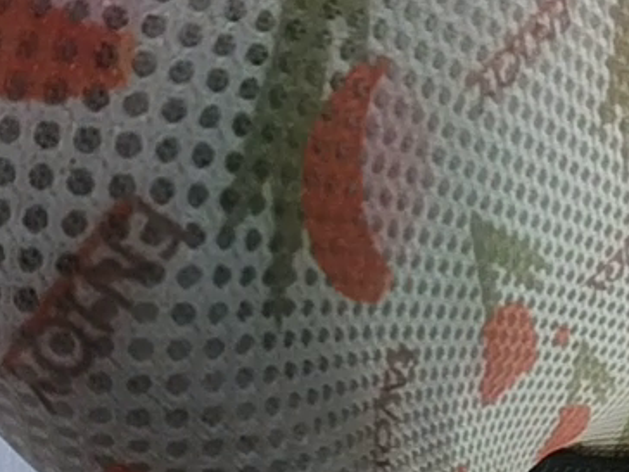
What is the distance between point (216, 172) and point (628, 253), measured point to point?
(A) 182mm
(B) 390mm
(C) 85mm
(C) 85mm
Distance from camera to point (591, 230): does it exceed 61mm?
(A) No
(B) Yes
(B) Yes
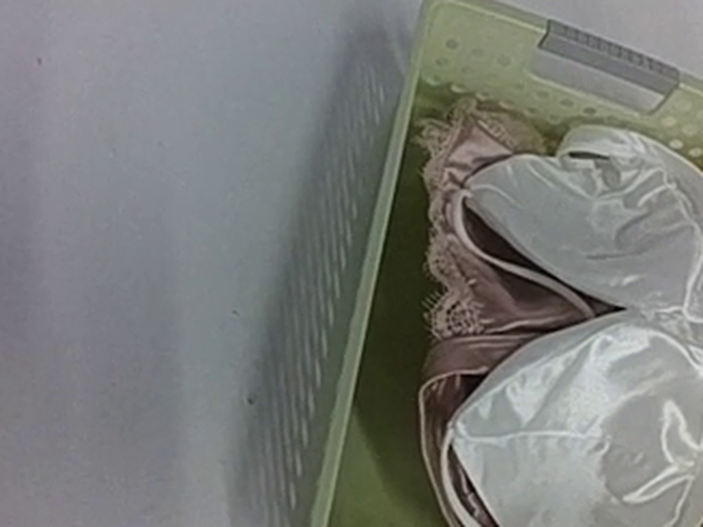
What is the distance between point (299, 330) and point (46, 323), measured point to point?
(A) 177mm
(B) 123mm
(B) 123mm
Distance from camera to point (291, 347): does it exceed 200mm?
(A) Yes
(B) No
(A) Yes
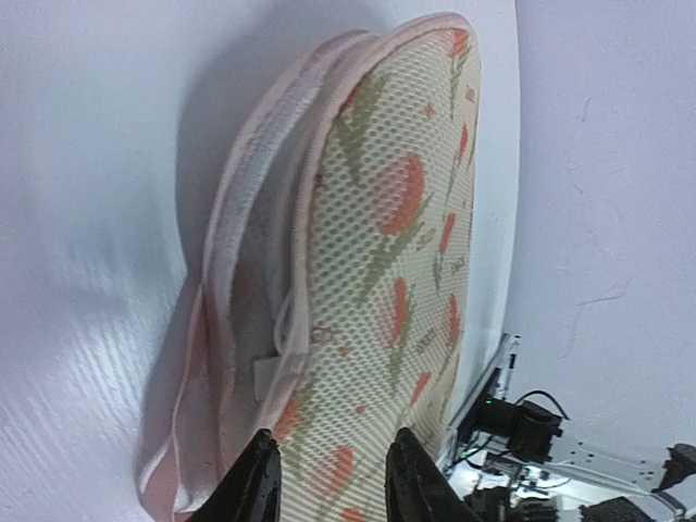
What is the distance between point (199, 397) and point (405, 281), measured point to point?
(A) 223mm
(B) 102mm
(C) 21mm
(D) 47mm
(B) 102mm
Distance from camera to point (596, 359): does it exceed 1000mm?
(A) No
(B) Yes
(A) No
